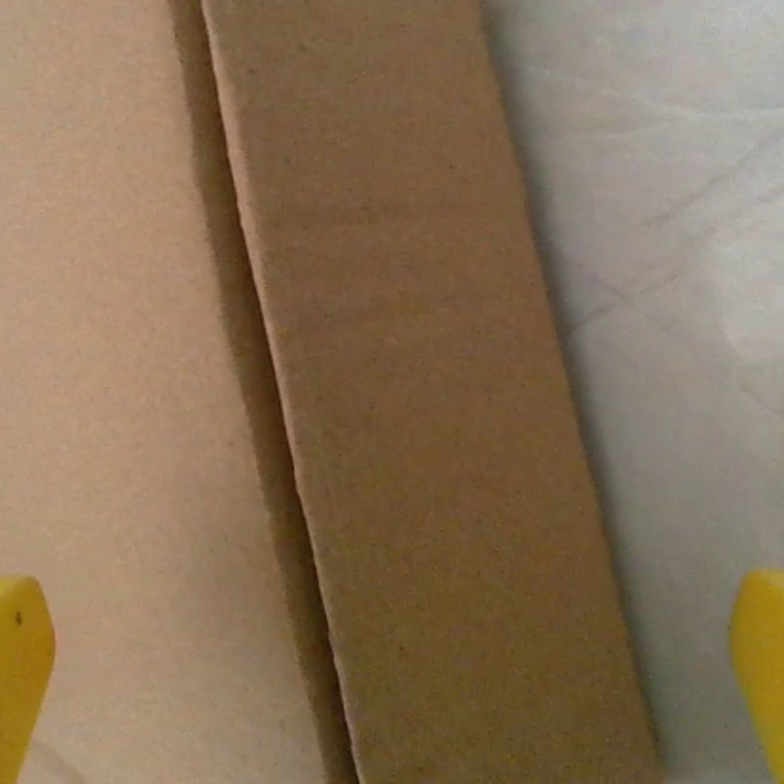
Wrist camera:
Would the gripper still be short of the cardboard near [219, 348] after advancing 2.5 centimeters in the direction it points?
no

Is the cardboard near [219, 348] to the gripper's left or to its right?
left

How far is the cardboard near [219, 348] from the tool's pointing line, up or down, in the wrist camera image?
up: 3.0 centimeters

